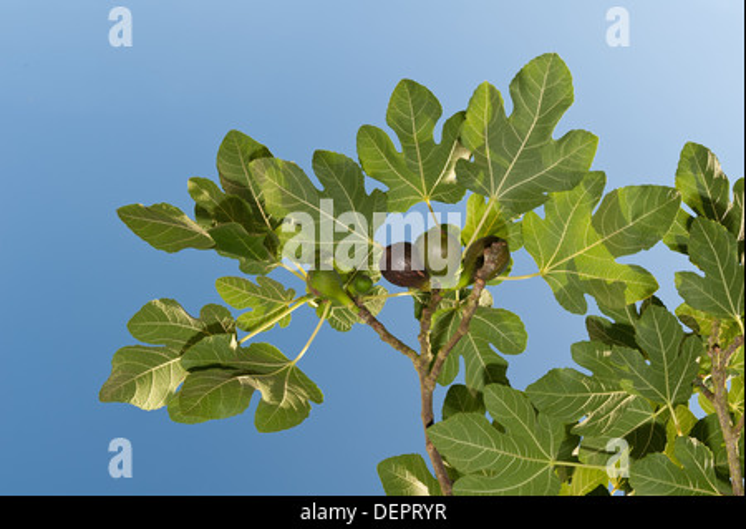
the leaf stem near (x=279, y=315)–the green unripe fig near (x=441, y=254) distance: 167 mm.
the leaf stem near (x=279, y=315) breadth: 5 mm.
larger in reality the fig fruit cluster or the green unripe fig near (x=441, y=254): The fig fruit cluster.
